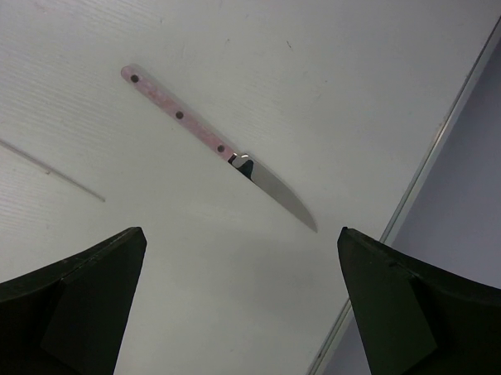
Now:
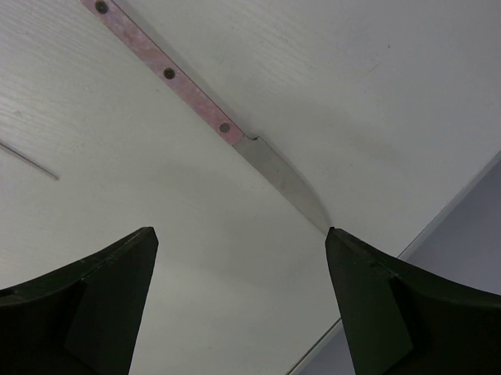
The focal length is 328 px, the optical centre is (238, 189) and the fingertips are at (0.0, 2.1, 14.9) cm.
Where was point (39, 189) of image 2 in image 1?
[90, 210]
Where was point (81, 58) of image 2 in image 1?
[121, 112]
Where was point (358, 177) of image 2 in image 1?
[327, 178]
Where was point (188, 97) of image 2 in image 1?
[193, 129]
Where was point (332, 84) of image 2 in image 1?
[291, 111]
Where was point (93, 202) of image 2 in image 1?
[129, 218]
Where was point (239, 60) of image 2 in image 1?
[225, 102]
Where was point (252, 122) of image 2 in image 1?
[240, 142]
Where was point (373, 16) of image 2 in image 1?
[310, 64]
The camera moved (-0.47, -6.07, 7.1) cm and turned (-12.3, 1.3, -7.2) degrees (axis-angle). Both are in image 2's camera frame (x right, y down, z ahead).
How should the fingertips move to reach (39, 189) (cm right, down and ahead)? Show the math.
In image 1: (90, 210)
Lens distortion: small
With the camera's turn undone = (90, 210) rotated by (12.3, -1.3, 7.2) degrees = (82, 119)
Disparity in y = 119 - 189 = -70 px
Pixels from centre = 119 - 189 = -70 px
Depth = (focal length × move down - pixels from centre × move ahead) / disparity = (328 × (-6.07) - (-70) × 7.1) / (-70) = (-1990.96 - (-497)) / (-70) = -1493.96 / (-70) = 21.3 cm
Right of the camera ≈ -13.1 cm
Down from the camera ≈ 0.0 cm
Offset = (right, down, depth) - fingertips = (-13.1, 0.0, 21.3) - (0.0, 2.1, 14.9) = (-13.1, -2.1, 6.4) cm
Between the fingers? no
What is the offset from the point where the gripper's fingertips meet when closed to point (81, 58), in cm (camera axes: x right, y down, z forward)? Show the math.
In image 1: (121, 112)
Lens distortion: small
With the camera's turn undone = (121, 112) rotated by (12.3, -1.3, 7.2) degrees = (119, 15)
Disparity in y = 15 - 58 = -43 px
Pixels from centre = 15 - 189 = -174 px
Depth = (focal length × move down - pixels from centre × move ahead) / disparity = (328 × (-6.07) - (-174) × 7.1) / (-43) = (-1990.96 - (-1235.4)) / (-43) = -755.56 / (-43) = 17.6 cm
Right of the camera ≈ -8.6 cm
Down from the camera ≈ -7.1 cm
Offset = (right, down, depth) - fingertips = (-8.6, -7.1, 17.6) - (0.0, 2.1, 14.9) = (-8.6, -9.2, 2.7) cm
Between the fingers? no
